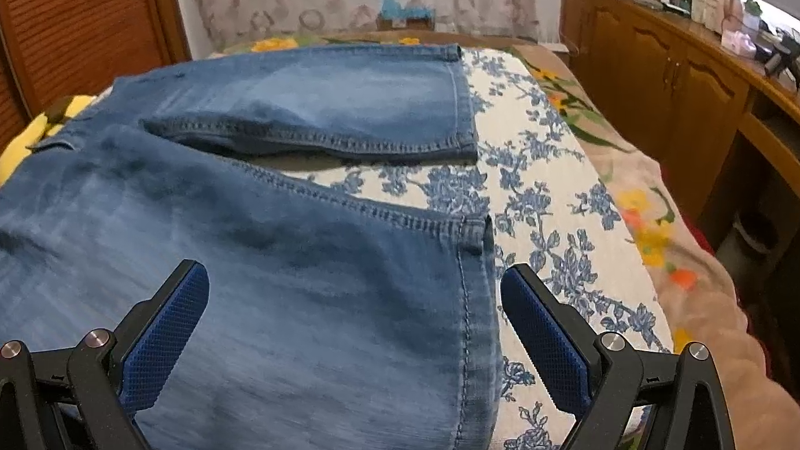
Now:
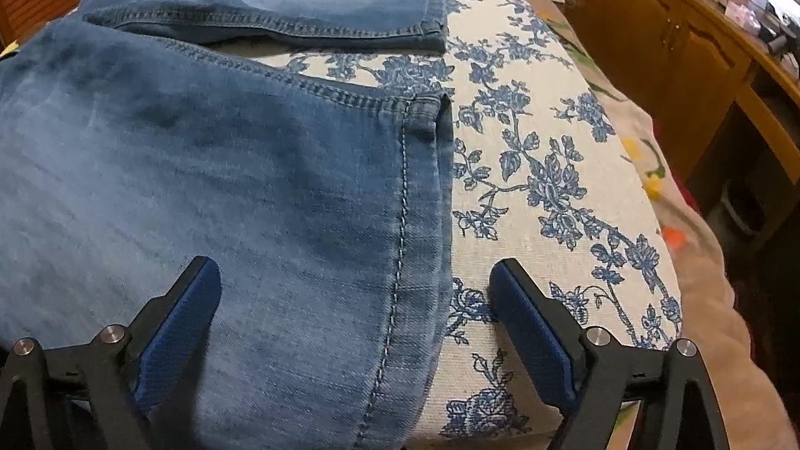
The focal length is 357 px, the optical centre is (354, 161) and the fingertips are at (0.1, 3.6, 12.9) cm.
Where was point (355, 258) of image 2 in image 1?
[434, 350]
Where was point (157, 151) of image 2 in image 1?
[252, 269]
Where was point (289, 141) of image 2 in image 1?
[375, 264]
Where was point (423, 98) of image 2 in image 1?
[471, 220]
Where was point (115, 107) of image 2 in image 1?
[200, 224]
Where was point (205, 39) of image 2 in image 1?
[263, 151]
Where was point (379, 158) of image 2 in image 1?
[444, 273]
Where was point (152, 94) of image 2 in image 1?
[243, 219]
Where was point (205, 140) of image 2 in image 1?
[300, 262]
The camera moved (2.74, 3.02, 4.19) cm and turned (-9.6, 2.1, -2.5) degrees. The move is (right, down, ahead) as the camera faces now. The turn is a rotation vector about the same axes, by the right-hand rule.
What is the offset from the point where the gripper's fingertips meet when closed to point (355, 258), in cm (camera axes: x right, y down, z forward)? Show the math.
In image 1: (434, 350)
Lens distortion: too large to triangulate
Depth ≈ 11.4 cm
Right of the camera = (x - centre x) × depth / focal length = (355 - 354) × 11.4 / 357 = 0.0 cm
Down from the camera = (y - centre y) × depth / focal length = (258 - 161) × 11.4 / 357 = 3.1 cm
Offset = (right, down, depth) - fingertips = (0.0, 3.1, 11.4) - (0.1, 3.6, 12.9) = (-0.1, -0.5, -1.5) cm
Is that point where the fingertips would close? yes
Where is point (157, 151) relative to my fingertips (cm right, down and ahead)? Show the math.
In image 1: (252, 269)
Lens distortion: too large to triangulate
Depth ≈ 14.6 cm
Right of the camera ≈ -9.0 cm
Down from the camera ≈ -0.4 cm
Offset = (right, down, depth) - fingertips = (-9.0, -0.4, 14.6) - (0.1, 3.6, 12.9) = (-9.1, -4.0, 1.7) cm
Is that point where the fingertips would close? no
